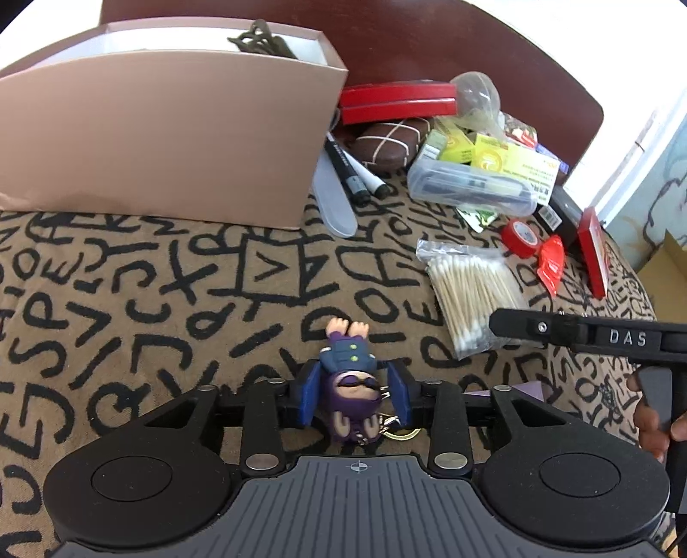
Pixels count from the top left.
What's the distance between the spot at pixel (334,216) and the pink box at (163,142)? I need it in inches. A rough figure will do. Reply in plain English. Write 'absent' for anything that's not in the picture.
In the real scene, the spot at pixel (334,216) and the pink box at (163,142) are separated by 6in, point to point.
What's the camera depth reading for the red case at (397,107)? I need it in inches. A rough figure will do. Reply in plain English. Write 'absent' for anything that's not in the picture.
Seen from the camera, the red case at (397,107) lies at a depth of 13in.
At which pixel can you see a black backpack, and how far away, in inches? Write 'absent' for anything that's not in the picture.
absent
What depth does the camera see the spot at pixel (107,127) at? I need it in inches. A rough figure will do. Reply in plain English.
The distance from the camera to the spot at pixel (107,127) is 5in.
